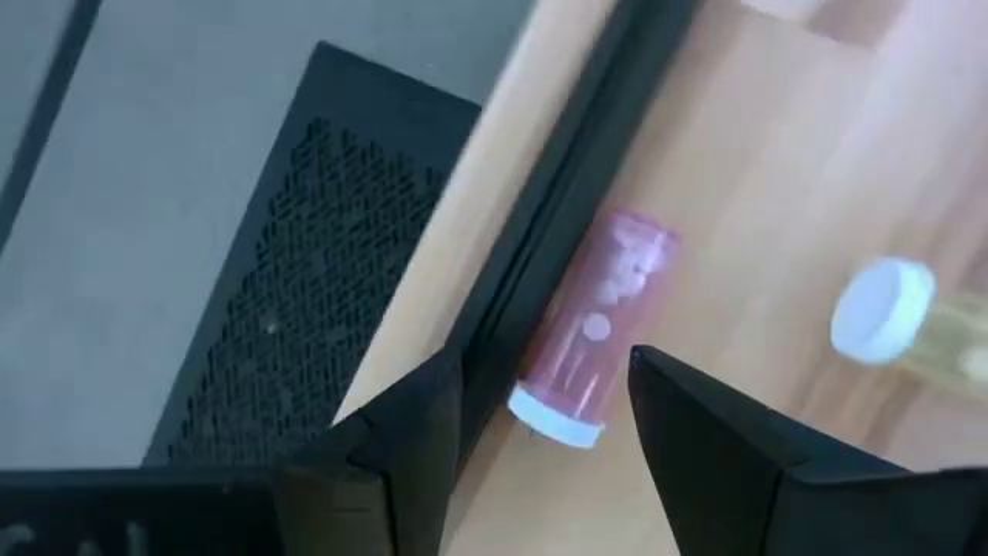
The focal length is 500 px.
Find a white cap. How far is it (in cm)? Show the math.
Position in the image: (886, 298)
Edge pixels: (857, 359), (906, 259)
Span in pixels = sqrt((906 - 857)**2 + (359 - 259)**2) = 111 px
True span ~ 2.7 cm
Depth = focal length * true span / span in pixels = 500 * 2.7 / 111 = 12.2 cm
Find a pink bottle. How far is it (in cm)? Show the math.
Position in the image: (567, 385)
Edge pixels: (547, 435), (637, 215)
Span in pixels = sqrt((637 - 547)**2 + (435 - 215)**2) = 238 px
True span ~ 6.9 cm
Depth = focal length * true span / span in pixels = 500 * 6.9 / 238 = 14.5 cm
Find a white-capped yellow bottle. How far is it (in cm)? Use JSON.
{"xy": [906, 326], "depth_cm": 11.7}
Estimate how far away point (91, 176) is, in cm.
131.7
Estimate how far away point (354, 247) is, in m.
0.459
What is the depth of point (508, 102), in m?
0.151
